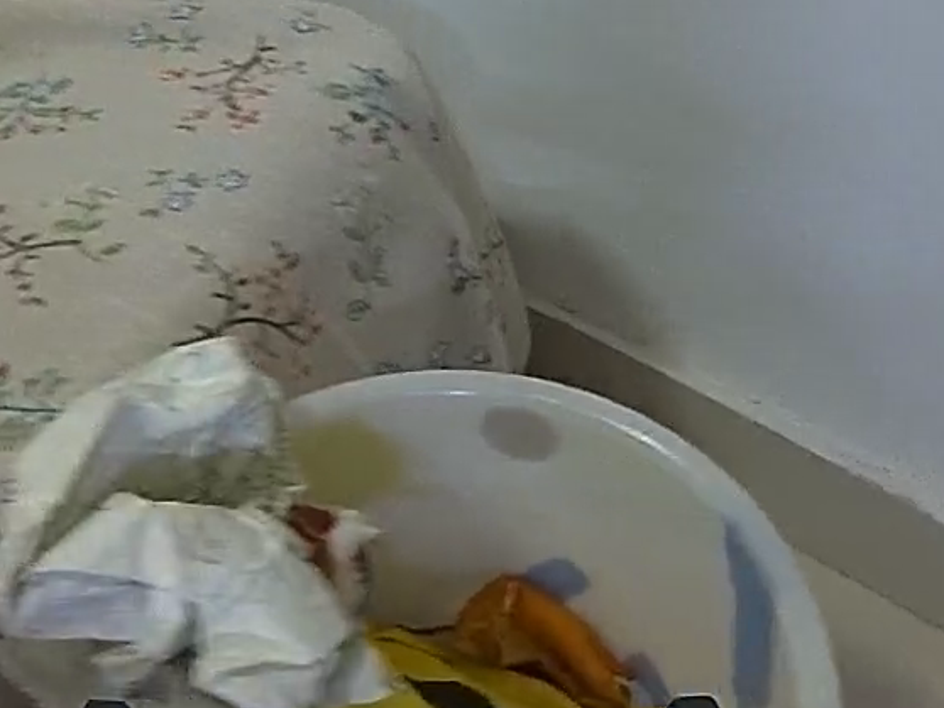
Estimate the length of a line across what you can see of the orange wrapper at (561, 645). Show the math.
Physical size ≈ 6.2 cm
Opposite edges: (465, 603), (634, 678)
Size in the image = √((634 − 465)² + (678 − 603)²) = 185 px
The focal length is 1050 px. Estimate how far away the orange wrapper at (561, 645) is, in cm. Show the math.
Distance = focal length × physical size / size in the image = 1050 × 6.2 / 185 = 35.2 cm
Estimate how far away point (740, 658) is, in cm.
26.5
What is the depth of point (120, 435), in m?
0.221
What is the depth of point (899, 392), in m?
0.484
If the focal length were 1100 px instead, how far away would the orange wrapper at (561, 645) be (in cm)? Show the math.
Distance = focal length × physical size / size in the image = 1100 × 6.2 / 185 = 36.9 cm
